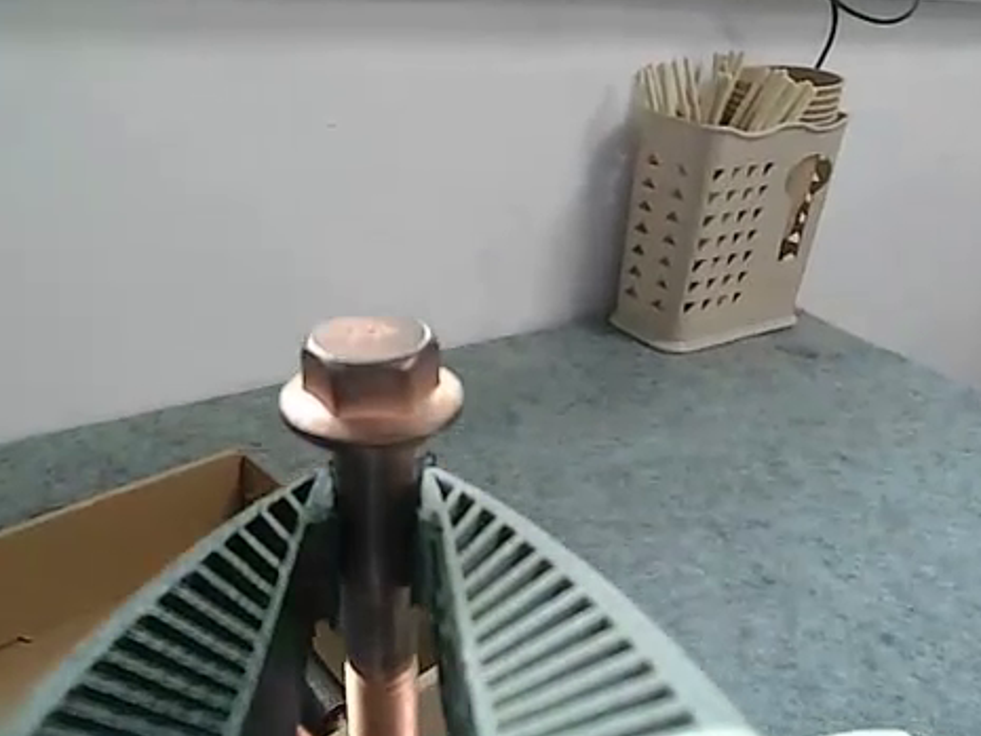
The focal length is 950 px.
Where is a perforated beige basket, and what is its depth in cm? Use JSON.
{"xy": [726, 203], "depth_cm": 63.5}
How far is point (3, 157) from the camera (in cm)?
44.7
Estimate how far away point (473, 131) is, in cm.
59.1
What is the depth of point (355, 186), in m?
0.559
